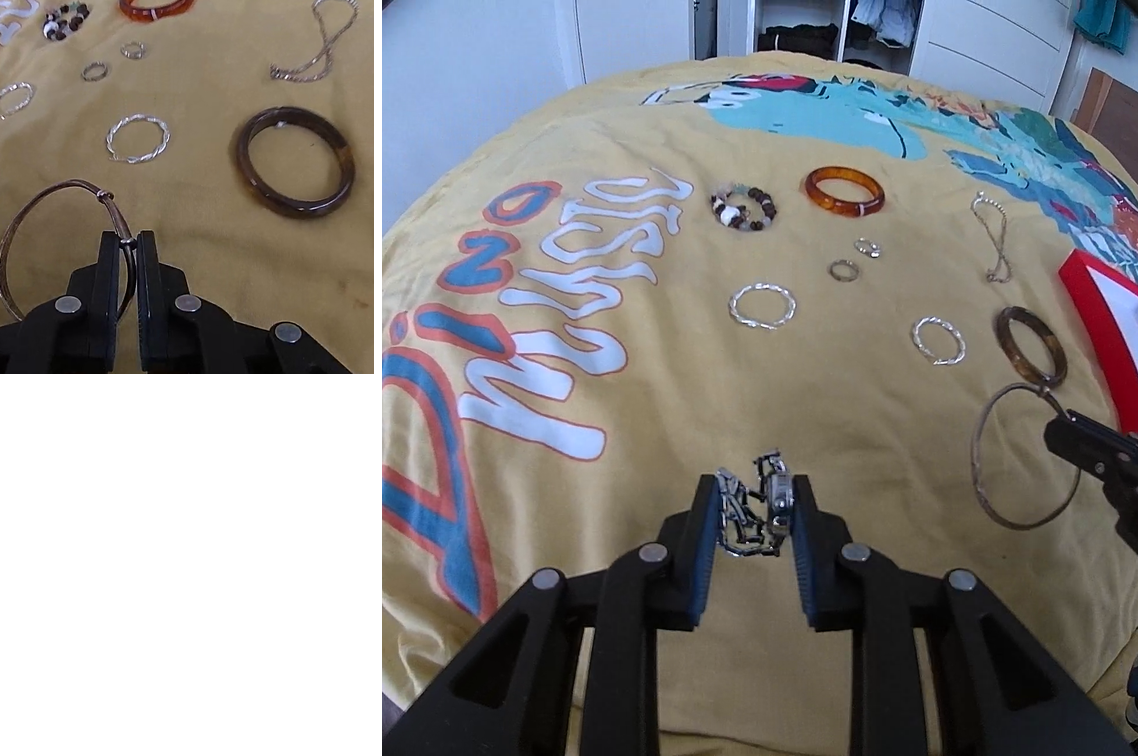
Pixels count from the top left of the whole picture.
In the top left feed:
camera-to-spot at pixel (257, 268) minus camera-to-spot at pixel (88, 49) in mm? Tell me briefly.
Roughly -100 mm.
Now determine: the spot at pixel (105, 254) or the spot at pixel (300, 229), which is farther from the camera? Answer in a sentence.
That would be the spot at pixel (300, 229).
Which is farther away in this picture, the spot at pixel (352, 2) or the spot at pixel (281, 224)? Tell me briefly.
Farther: the spot at pixel (352, 2)
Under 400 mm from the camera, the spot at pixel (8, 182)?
Yes.
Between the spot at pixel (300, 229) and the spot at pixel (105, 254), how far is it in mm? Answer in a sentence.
It's about 105 mm.
